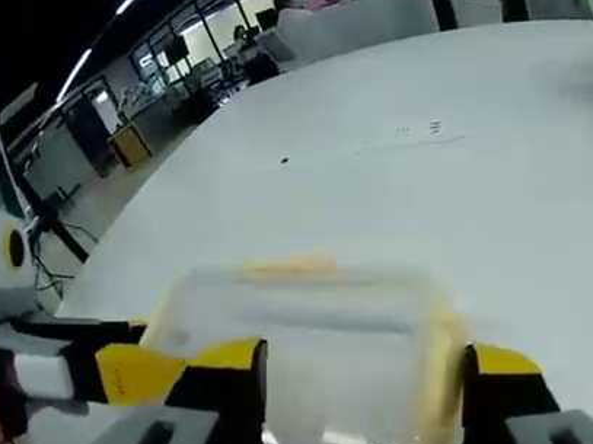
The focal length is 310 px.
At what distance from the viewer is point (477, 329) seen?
0.520ft

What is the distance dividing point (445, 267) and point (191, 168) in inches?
22.30

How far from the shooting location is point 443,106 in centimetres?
36.2

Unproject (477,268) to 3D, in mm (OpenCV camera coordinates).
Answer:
(125, 36, 187)

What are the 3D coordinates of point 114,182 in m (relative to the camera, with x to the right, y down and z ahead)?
(-3.110, -0.570, 4.488)

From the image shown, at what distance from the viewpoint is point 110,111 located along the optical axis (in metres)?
4.880

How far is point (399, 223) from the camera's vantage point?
0.254 m

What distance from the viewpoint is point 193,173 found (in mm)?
600

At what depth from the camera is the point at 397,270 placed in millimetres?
214

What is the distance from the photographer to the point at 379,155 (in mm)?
344

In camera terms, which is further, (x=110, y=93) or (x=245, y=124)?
(x=110, y=93)

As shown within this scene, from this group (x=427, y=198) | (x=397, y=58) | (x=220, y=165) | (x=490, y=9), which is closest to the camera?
(x=427, y=198)

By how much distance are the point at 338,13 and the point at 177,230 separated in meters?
0.792

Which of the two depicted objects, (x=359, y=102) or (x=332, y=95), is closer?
(x=359, y=102)

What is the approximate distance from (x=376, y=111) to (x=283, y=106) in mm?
288

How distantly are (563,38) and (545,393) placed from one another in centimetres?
73.7

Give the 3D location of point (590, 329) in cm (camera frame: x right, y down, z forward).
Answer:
(16.8, 7.2, 11.1)

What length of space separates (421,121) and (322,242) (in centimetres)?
21.6

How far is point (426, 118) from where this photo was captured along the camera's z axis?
1.173 ft

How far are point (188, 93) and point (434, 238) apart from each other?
202.12 inches

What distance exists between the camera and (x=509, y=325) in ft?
0.485

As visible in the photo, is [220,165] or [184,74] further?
[184,74]

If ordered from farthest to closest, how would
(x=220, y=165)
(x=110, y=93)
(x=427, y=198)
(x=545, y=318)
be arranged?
1. (x=110, y=93)
2. (x=220, y=165)
3. (x=427, y=198)
4. (x=545, y=318)
